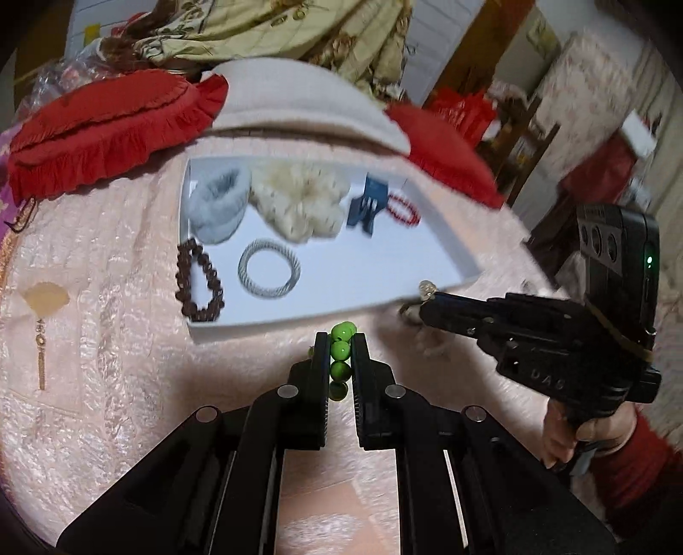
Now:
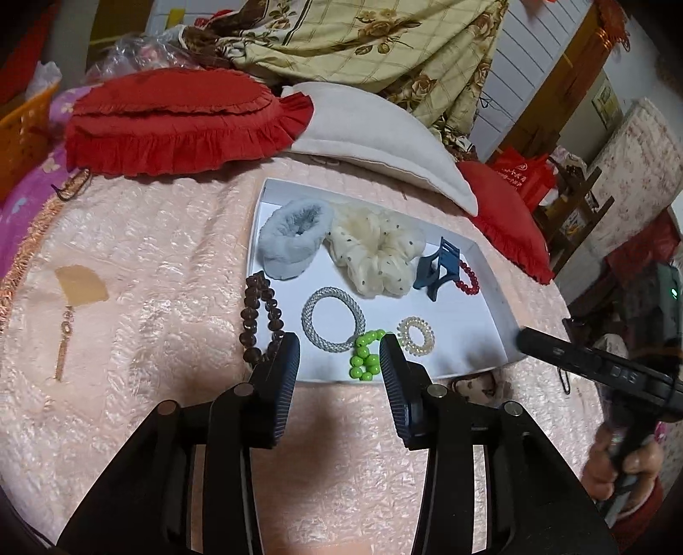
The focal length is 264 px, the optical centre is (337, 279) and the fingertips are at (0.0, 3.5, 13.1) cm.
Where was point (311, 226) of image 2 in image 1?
[232, 188]
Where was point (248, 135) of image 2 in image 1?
[168, 124]
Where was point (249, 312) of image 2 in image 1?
[181, 273]
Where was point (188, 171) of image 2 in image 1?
[120, 171]
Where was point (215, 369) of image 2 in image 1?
[167, 335]
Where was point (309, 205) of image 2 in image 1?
[228, 171]
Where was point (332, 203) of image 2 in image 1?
[253, 165]
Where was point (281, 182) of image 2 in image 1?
[203, 158]
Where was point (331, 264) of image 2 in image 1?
[260, 220]
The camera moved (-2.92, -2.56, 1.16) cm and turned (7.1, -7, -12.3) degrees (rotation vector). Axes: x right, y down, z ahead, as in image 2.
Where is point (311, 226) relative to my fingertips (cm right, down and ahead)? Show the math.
Same point in image 1: (232, 188)
Lens distortion: too large to triangulate
Estimated depth ≈ 22.1 cm
Right of the camera = (x - centre x) × depth / focal length = (311 - 337) × 22.1 / 264 = -2.2 cm
Down from the camera = (y - centre y) × depth / focal length = (226 - 279) × 22.1 / 264 = -4.4 cm
From the fingertips = (right, down, depth) - fingertips = (-2.2, -4.4, 22.1) - (0.0, 3.5, 13.1) = (-2.2, -7.9, 9.0) cm
If I closed now, would that point be between the fingertips? no
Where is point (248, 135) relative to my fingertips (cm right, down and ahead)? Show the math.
Same point in image 1: (168, 124)
Lens distortion: too large to triangulate
Estimated depth ≈ 26.2 cm
Right of the camera ≈ -10.5 cm
Down from the camera ≈ -16.9 cm
From the fingertips = (right, down, depth) - fingertips = (-10.5, -16.9, 26.2) - (0.0, 3.5, 13.1) = (-10.5, -20.4, 13.1) cm
If I closed now, would that point be between the fingertips? no
